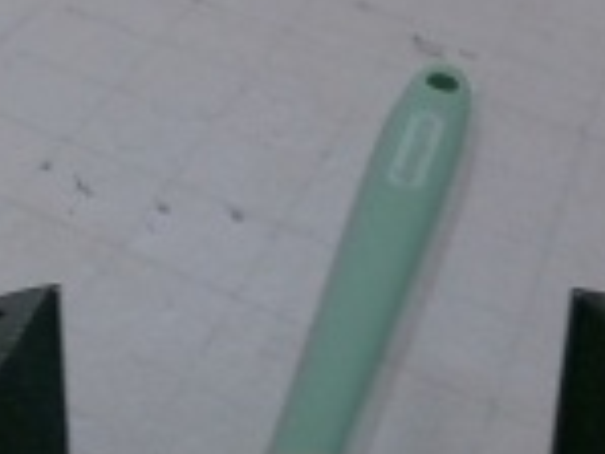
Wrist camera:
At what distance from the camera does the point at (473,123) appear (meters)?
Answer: Its depth is about 0.201 meters.
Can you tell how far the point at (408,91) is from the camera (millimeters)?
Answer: Its depth is about 202 millimeters.
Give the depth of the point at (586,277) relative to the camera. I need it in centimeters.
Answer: I'd say 17.3 centimeters.
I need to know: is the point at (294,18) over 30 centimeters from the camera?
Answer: nope
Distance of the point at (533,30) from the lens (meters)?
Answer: Depth: 0.230 meters.
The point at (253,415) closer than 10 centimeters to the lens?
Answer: nope
